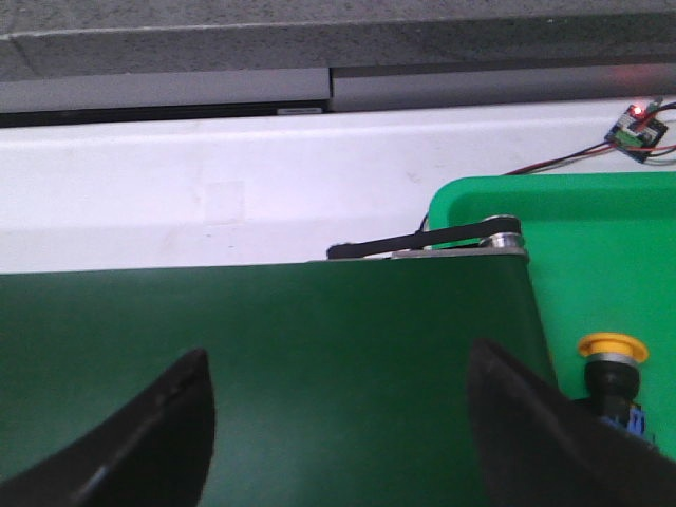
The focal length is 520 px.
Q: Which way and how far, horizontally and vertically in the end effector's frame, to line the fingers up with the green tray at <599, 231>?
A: Right 188 millimetres and down 57 millimetres
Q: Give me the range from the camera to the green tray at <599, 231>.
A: 383 millimetres
